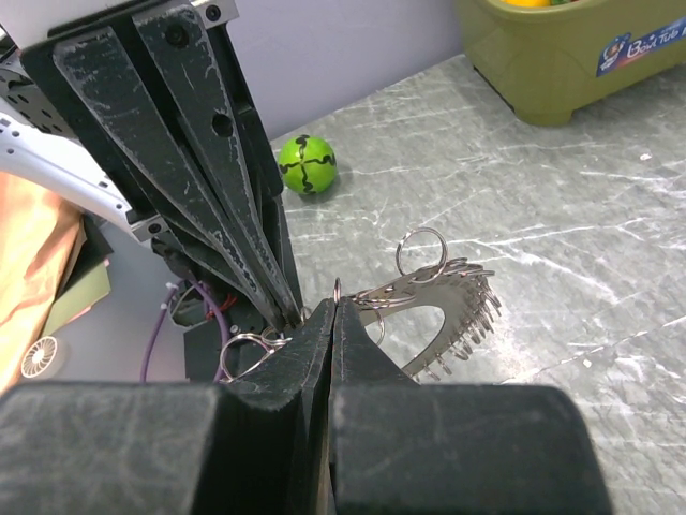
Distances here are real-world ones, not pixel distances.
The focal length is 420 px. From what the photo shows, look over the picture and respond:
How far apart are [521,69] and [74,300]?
2.351 ft

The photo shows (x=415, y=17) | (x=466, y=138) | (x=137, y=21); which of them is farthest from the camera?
(x=415, y=17)

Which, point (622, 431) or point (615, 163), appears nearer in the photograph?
point (622, 431)

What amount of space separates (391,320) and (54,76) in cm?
38.3

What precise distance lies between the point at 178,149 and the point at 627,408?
1.303 feet

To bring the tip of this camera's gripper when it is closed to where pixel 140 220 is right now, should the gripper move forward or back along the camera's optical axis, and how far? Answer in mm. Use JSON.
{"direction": "forward", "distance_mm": 51}

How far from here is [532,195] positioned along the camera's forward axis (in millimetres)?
496

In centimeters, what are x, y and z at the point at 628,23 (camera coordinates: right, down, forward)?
(28.3, -23.6, 42.4)

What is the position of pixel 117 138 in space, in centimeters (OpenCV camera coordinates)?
(-8.3, -4.1, 14.9)

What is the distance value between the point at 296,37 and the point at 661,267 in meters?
0.568

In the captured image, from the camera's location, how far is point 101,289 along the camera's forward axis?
2.145ft

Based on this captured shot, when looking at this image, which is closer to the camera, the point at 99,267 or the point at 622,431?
the point at 622,431

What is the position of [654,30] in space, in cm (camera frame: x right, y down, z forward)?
(32.3, -23.9, 44.4)

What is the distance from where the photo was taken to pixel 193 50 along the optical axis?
14.9 centimetres

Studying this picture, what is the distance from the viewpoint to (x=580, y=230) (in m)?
0.453

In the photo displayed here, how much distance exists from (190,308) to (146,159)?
1.478ft

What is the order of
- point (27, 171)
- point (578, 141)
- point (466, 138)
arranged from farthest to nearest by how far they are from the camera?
point (466, 138) → point (578, 141) → point (27, 171)

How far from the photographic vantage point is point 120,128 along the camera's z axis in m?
0.148

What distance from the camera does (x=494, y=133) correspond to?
1.858 ft

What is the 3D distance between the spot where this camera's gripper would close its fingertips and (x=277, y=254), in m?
0.060

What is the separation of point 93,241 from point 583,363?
0.750m

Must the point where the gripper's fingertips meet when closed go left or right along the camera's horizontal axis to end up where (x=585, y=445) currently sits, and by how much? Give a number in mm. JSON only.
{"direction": "right", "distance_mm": 23}

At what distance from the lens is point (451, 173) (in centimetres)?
55.4

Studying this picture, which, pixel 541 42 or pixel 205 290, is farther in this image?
pixel 205 290

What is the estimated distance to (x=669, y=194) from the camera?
17.38 inches

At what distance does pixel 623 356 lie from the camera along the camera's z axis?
1.234 ft

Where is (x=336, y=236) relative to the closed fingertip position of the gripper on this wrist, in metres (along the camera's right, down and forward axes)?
(-0.014, -0.043, 0.412)
